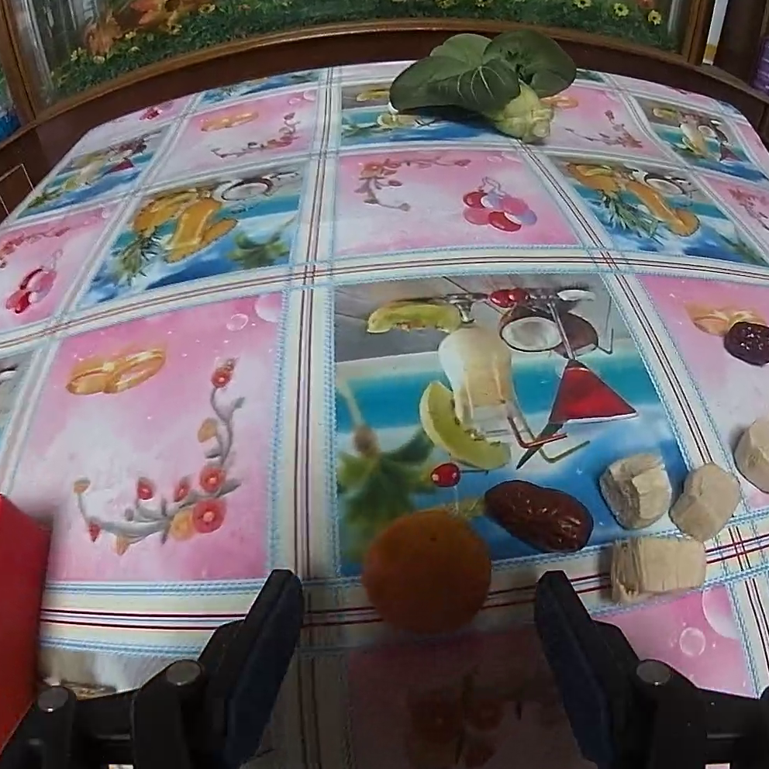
Tell me the distance from the viewpoint to the red date at pixel 539,512. 5.1 inches.
Tell me the distance from the viewpoint to the leafy green vegetable at pixel 487,82. 10.4 inches.
Tell me the distance from the viewpoint to the red box at pixel 12,550. 4.4 inches.
Tell me the distance from the viewpoint to the orange at pixel 428,574. 4.4 inches.
